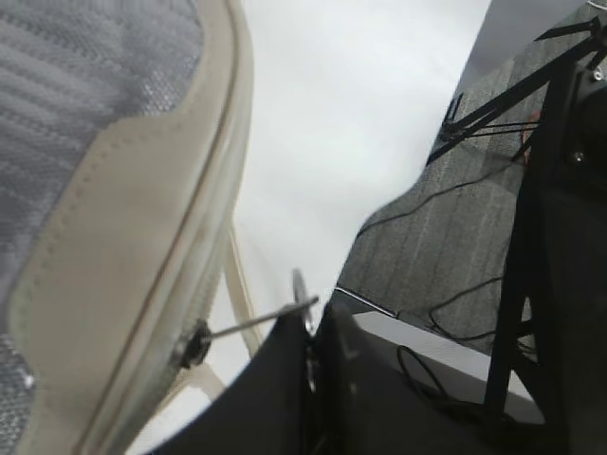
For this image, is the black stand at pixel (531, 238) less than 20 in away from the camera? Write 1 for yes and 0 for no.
1
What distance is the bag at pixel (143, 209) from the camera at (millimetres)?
123 mm
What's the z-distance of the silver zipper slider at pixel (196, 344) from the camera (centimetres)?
12.8 cm
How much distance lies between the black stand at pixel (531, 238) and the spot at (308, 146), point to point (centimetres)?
15.7 cm
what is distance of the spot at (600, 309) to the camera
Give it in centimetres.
29.5 cm
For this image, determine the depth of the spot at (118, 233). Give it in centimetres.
12.1 cm
